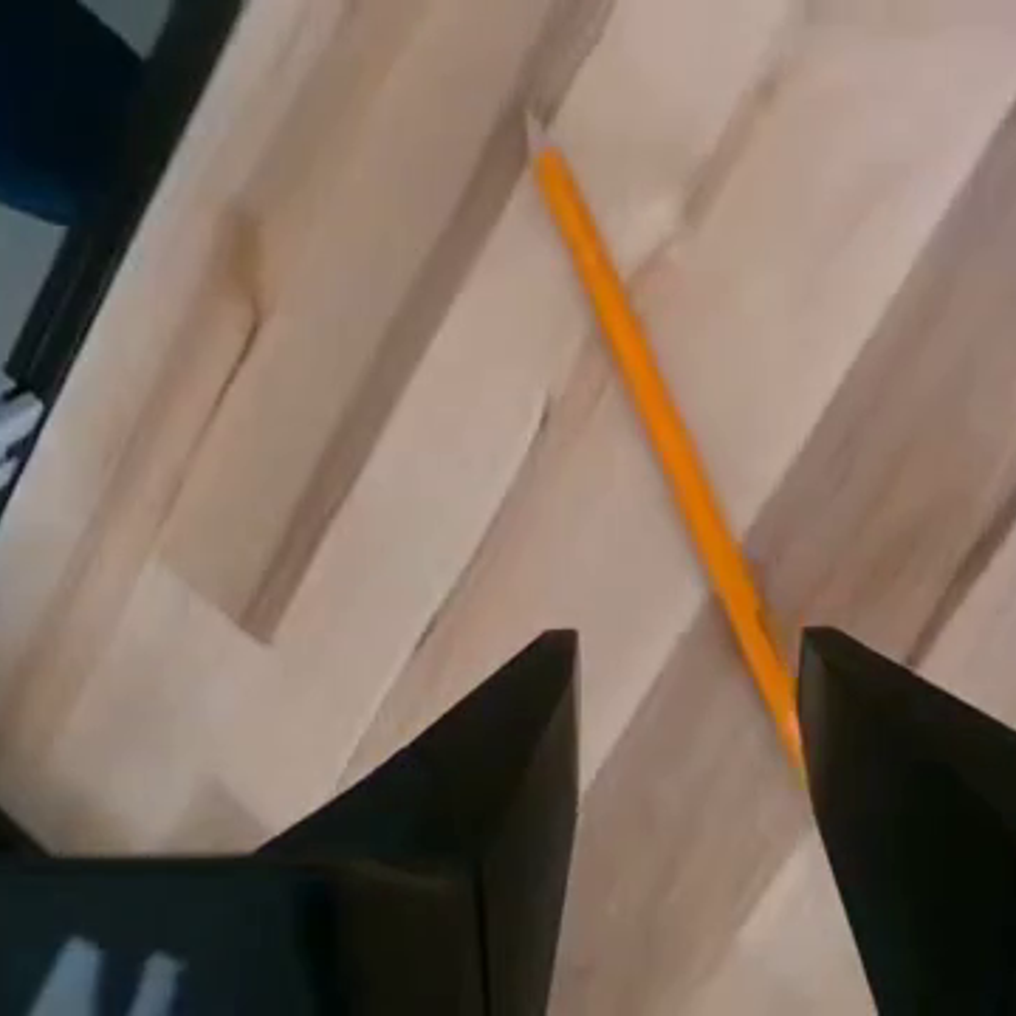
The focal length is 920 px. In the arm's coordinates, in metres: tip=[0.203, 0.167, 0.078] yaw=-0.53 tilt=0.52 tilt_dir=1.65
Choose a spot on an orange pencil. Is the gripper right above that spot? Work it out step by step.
Orange pencil: pixel (667, 455)
Spot straight below the gripper: (796, 625)
Offset right in the picture ≈ -0.026 m
Offset up in the picture ≈ 0.037 m
Picture right, in the arm's axes = (cos(yaw), sin(yaw)) = (cos(-0.53), sin(-0.53)) = (0.863, -0.506)
Picture up, in the arm's axes = (-sin(yaw), cos(yaw)) = (0.506, 0.863)
Move = offset right × picture right + offset up × picture up = -0.026 × (0.863, -0.506) + 0.037 × (0.506, 0.863) = (-0.004, 0.045) m
Goal = tip + move = (0.203, 0.167) + (-0.004, 0.045) = (0.199, 0.212) m
Length of the move = √((-0.004)² + 0.045²) = 0.045 m
Lined up (within 0.02 m)? 0.045 ≥ 0.02, so no
